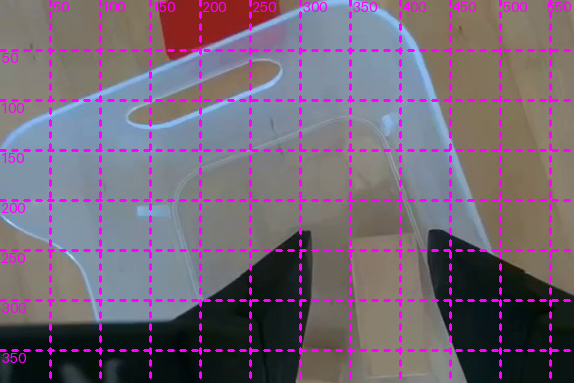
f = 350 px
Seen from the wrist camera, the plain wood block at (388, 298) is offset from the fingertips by 12 mm to the right.
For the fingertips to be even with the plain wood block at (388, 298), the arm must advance 32 mm.
